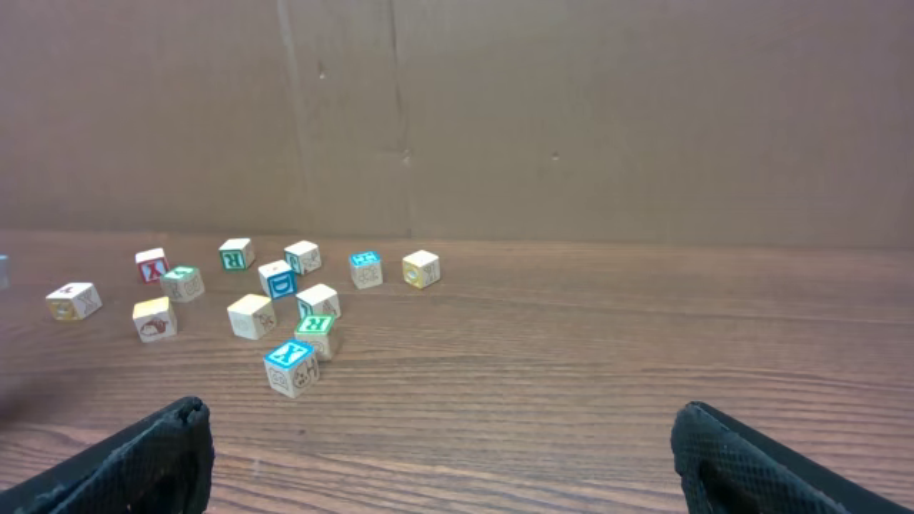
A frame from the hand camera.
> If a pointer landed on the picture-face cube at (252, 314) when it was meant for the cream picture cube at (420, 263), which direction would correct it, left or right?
right
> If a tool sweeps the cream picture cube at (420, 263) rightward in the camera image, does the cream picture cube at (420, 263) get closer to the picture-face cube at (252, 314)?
no
